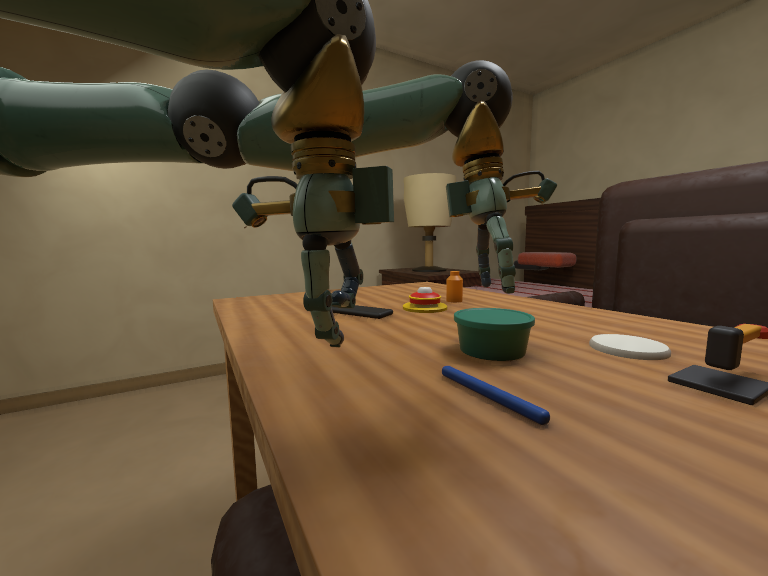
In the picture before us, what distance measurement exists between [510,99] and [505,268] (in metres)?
0.156

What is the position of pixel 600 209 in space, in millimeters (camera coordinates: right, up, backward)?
(1066, 386, -1668)

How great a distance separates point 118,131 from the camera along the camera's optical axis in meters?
0.309

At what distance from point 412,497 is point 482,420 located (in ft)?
0.390

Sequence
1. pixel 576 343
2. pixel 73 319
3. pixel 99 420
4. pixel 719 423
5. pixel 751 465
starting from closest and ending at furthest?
pixel 751 465, pixel 719 423, pixel 576 343, pixel 99 420, pixel 73 319

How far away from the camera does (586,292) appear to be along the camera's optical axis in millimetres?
2376

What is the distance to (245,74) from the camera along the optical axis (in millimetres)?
2496

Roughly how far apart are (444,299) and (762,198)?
3.979ft

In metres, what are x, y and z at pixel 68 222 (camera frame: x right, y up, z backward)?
(-1.963, 0.408, -2.108)

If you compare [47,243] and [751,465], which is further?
[47,243]

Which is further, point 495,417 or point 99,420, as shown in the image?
point 99,420

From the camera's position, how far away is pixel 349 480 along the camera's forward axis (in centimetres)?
23.6

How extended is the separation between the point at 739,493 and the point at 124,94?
561mm

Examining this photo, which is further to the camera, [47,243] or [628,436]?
[47,243]

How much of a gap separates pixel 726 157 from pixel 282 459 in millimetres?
3759

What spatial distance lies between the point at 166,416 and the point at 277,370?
2041 millimetres

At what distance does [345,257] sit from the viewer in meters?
0.231

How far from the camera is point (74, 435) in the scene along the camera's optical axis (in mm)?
1811

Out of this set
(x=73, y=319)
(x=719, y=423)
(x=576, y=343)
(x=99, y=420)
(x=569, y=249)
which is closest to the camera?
(x=719, y=423)

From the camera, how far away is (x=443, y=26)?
2.693 metres

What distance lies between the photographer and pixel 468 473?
0.792ft

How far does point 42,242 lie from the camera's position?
2.060 m

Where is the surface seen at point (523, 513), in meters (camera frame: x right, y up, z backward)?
(0.085, -0.137, -0.205)
